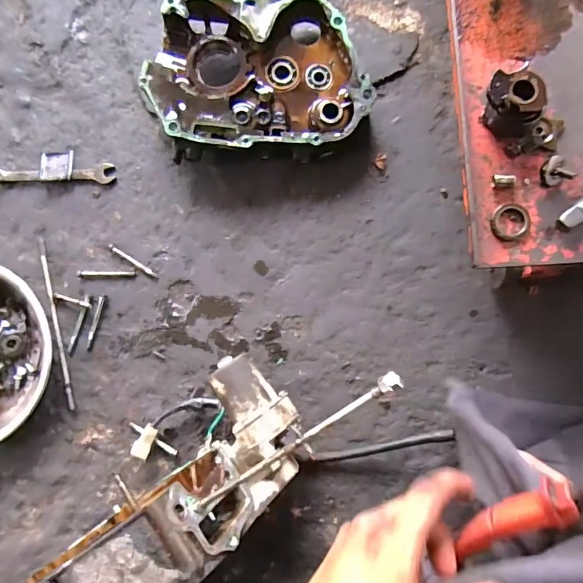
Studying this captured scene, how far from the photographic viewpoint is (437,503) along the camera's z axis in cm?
27.2

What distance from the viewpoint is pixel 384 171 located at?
0.507 meters

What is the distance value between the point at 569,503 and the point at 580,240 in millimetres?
180

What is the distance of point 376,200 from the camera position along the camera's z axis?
50.6cm

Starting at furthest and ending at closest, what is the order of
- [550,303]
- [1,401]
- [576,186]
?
[1,401] > [550,303] > [576,186]

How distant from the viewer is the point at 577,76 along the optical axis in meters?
0.330

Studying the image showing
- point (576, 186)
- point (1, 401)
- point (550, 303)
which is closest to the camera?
point (576, 186)

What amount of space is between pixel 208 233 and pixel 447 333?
0.296m

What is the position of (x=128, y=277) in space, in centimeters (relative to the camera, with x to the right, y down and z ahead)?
(-19.2, -1.7, 52.3)

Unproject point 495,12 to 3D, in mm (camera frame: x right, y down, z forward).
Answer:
(159, -217, 339)

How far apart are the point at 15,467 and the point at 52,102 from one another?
448mm

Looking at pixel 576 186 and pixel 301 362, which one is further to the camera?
pixel 301 362

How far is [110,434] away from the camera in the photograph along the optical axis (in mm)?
507

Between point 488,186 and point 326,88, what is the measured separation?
10.00 inches

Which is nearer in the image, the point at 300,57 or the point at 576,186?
the point at 576,186

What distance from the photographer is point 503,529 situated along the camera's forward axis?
0.276 meters

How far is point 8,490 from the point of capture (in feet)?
1.693

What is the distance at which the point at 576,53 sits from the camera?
33.0cm

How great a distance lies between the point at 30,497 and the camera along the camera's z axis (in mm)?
507

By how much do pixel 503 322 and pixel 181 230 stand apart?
0.381 m

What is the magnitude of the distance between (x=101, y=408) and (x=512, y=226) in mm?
462

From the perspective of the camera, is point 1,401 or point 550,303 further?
point 1,401

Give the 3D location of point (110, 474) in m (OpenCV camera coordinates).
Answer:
(-0.205, 0.208, 0.505)
